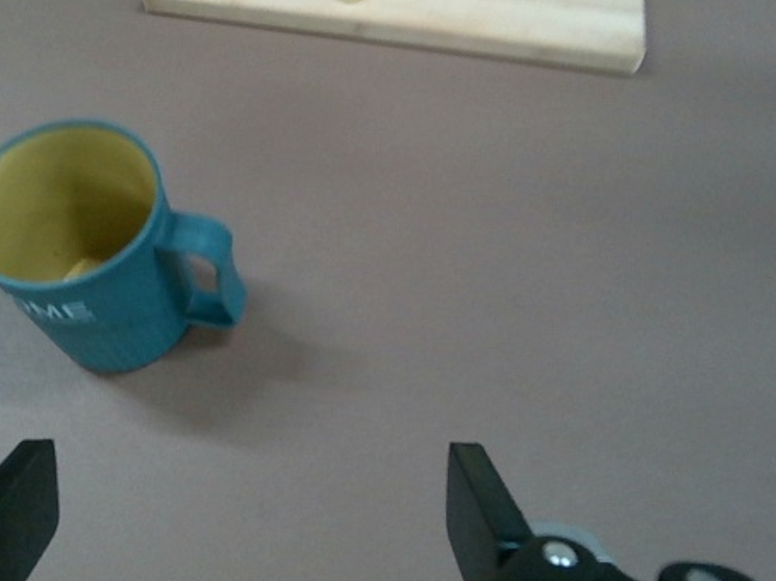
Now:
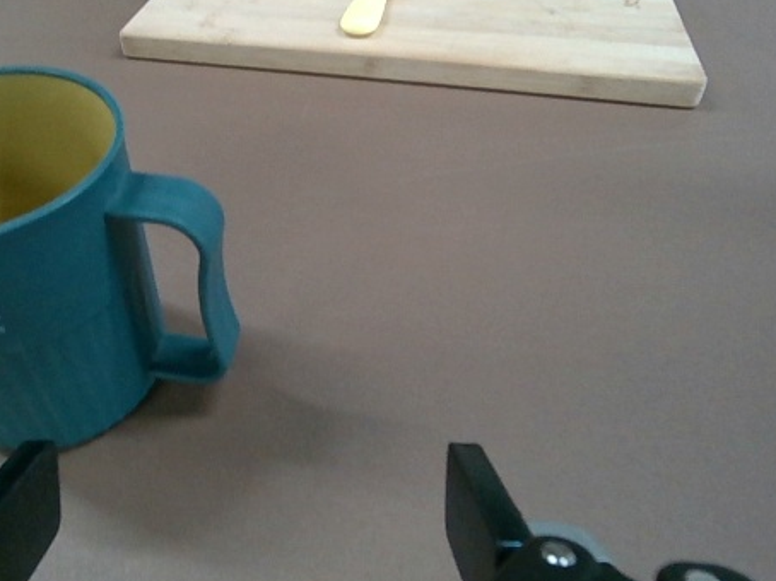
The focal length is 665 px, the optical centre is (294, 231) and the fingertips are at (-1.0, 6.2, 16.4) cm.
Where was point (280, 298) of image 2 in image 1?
[278, 254]
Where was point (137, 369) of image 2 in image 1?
[176, 321]
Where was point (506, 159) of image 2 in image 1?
[465, 128]
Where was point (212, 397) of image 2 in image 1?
[228, 333]
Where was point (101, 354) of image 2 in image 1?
[153, 320]
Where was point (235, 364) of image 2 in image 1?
[244, 313]
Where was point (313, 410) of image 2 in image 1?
[298, 344]
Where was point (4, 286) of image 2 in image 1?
[94, 299]
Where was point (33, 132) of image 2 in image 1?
[94, 161]
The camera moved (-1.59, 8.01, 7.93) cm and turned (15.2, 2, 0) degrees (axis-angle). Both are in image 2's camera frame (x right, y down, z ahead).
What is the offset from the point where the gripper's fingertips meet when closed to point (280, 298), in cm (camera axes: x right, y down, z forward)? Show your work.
Match in image 1: (278, 254)
Lens distortion: small
Without the rotation = (278, 254) rotated by (-15.2, -2, 0) degrees = (253, 437)
Disparity in y = 437 − 298 = 139 px
Pixels from centre = 437 − 231 = 206 px
Depth = (focal length × move down − pixels from centre × move ahead) ÷ disparity = (665 × 8.01 − 206 × 7.93) ÷ 139 = (5326.65 − 1633.58) ÷ 139 = 3693.07 ÷ 139 = 26.6 cm
Right of the camera = (x − centre x) × depth ÷ focal length = (280 − 294) × 26.6 ÷ 665 = -0.6 cm
Down from the camera = (y − centre y) × depth ÷ focal length = (298 − 231) × 26.6 ÷ 665 = 2.7 cm
Offset = (right, down, depth) − fingertips = (-0.6, 2.7, 26.6) − (-1.0, 6.2, 16.4) = (0.4, -3.5, 10.2) cm
Between the fingers? no
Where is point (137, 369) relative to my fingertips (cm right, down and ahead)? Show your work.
Match in image 1: (176, 321)
Lens distortion: small
Without the rotation = (176, 321) rotated by (-15.2, -2, 0) degrees = (142, 513)
Disparity in y = 513 − 369 = 144 px
Pixels from centre = 513 − 231 = 282 px
Depth = (focal length × move down − pixels from centre × move ahead) ÷ disparity = (665 × 8.01 − 282 × 7.93) ÷ 144 = (5326.65 − 2236.26) ÷ 144 = 3090.39 ÷ 144 = 21.5 cm
Right of the camera = (x − centre x) × depth ÷ focal length = (137 − 294) × 21.5 ÷ 665 = -5.1 cm
Down from the camera = (y − centre y) × depth ÷ focal length = (369 − 231) × 21.5 ÷ 665 = 4.5 cm
Offset = (right, down, depth) − fingertips = (-5.1, 4.5, 21.5) − (-1.0, 6.2, 16.4) = (-4.1, -1.7, 5.1) cm
Between the fingers? no
